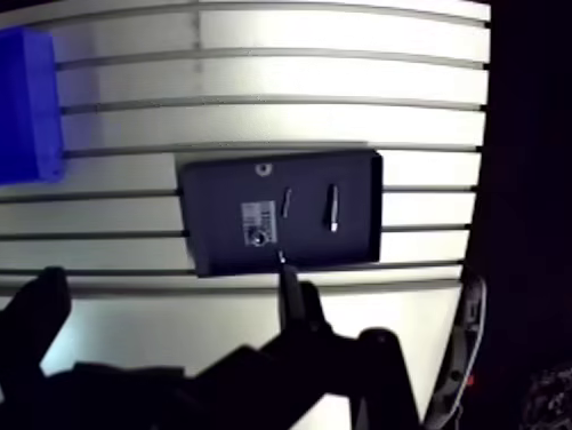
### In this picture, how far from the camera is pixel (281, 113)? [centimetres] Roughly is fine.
45 centimetres

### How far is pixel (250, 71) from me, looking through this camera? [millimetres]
434 millimetres

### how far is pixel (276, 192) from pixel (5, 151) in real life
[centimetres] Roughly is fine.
32 centimetres

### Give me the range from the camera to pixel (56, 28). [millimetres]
390 millimetres

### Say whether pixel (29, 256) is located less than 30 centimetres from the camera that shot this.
no

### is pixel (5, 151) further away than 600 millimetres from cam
no

